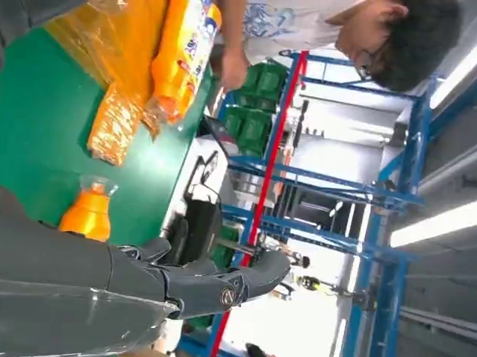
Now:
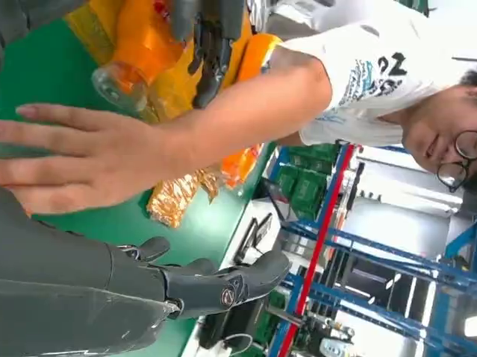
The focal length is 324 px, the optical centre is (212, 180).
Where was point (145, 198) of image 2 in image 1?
[84, 136]
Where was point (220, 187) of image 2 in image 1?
[161, 124]
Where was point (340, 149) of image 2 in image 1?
[284, 87]
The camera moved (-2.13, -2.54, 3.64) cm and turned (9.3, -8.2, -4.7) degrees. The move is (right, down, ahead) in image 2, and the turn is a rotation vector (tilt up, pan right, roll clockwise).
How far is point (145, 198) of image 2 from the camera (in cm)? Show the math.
Same point in image 1: (84, 136)
Lens distortion: small
Corrected for the turn = (84, 136) rotated by (-9.3, 8.2, 4.7) degrees = (138, 182)
Disparity in y = 182 - 198 = -16 px
Pixels from centre = 182 - 180 = 2 px
Depth = (focal length · move down - pixels from centre · move ahead) / disparity = (324 · (-2.54) - 2 · 3.64) / (-16) = (-822.96 - 7.28) / (-16) = -830.24 / (-16) = 51.9 cm
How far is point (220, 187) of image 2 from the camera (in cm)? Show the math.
Same point in image 1: (161, 124)
Lens distortion: small
Corrected for the turn = (161, 124) rotated by (-9.3, 8.2, 4.7) degrees = (211, 176)
Disparity in y = 176 - 187 = -11 px
Pixels from centre = 176 - 180 = -4 px
Depth = (focal length · move down - pixels from centre · move ahead) / disparity = (324 · (-2.54) - (-4) · 3.64) / (-11) = (-822.96 - (-14.56)) / (-11) = -808.4 / (-11) = 73.5 cm
